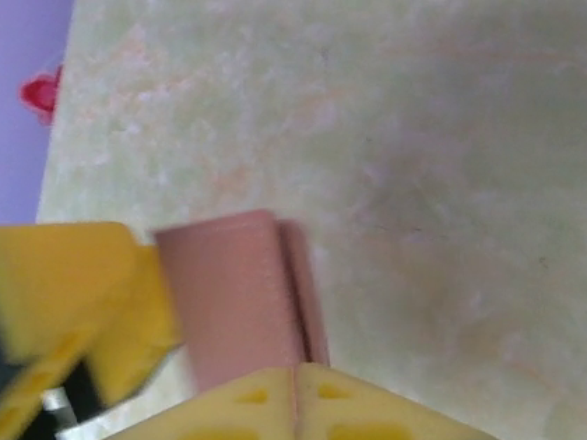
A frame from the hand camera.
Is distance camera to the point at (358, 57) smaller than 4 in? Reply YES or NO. NO
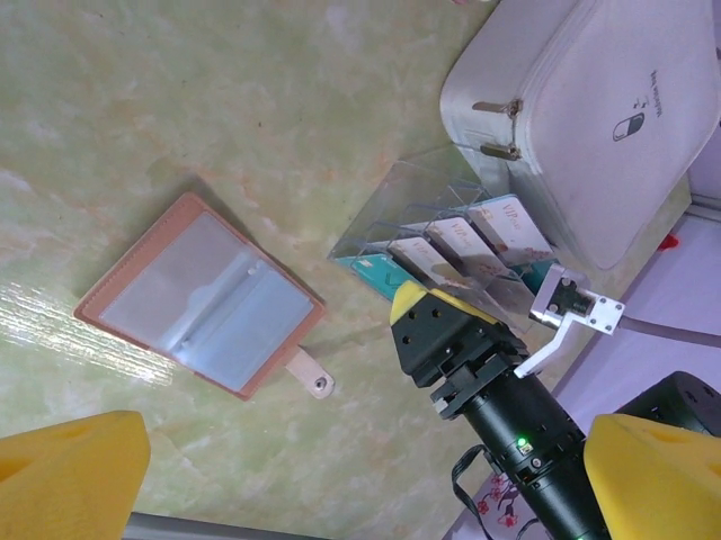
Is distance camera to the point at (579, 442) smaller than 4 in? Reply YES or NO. NO
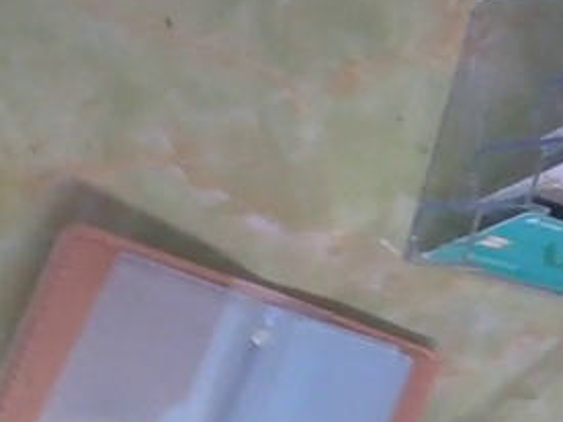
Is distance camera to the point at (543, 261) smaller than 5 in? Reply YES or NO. NO
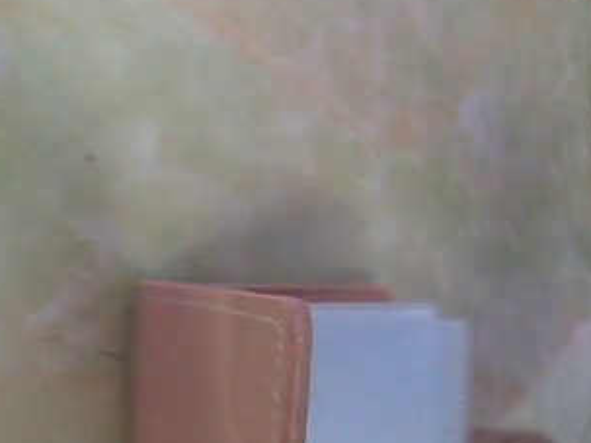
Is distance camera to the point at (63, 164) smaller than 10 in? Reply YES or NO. YES
